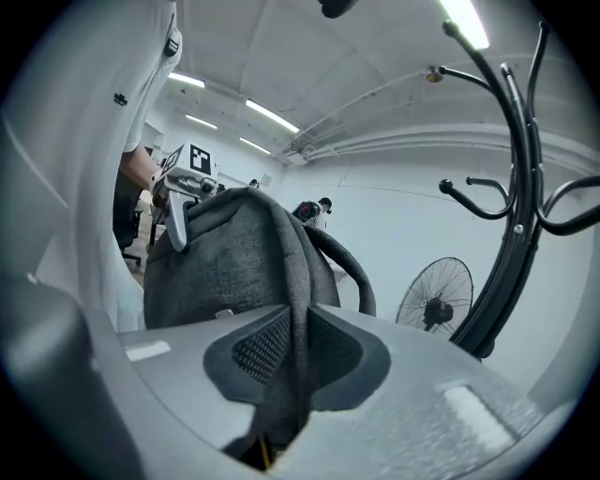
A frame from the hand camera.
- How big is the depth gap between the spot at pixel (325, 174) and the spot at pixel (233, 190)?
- About 3.18 m
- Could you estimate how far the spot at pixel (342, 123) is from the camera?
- About 2.40 m
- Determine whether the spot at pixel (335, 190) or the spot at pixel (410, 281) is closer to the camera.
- The spot at pixel (410, 281)
